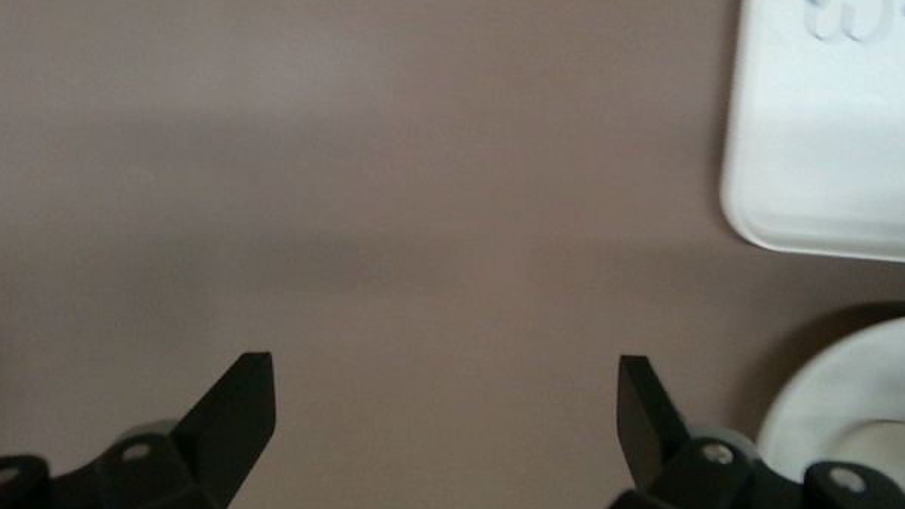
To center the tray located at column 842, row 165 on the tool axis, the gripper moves 21 cm right and 5 cm up.
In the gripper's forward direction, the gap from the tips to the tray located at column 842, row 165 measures 17 cm.
